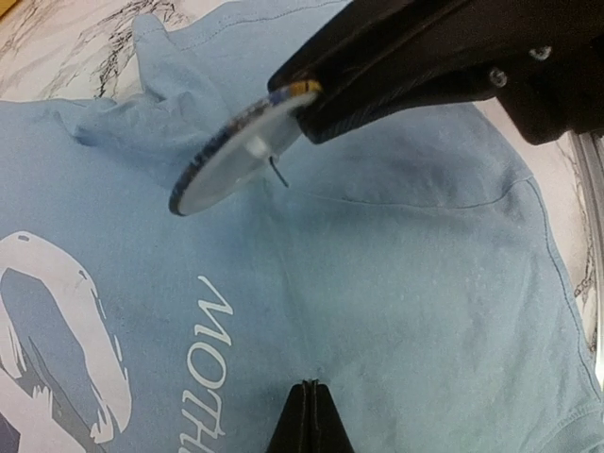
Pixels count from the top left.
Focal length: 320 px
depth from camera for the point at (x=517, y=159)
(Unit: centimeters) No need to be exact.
16 centimeters.
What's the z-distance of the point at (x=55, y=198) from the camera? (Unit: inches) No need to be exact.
5 inches.
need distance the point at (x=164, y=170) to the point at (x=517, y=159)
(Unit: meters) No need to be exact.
0.20 meters.
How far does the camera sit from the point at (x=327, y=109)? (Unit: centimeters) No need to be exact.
6 centimeters.
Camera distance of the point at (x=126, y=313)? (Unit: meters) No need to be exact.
0.11 meters.
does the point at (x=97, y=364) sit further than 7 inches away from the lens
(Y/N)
N.
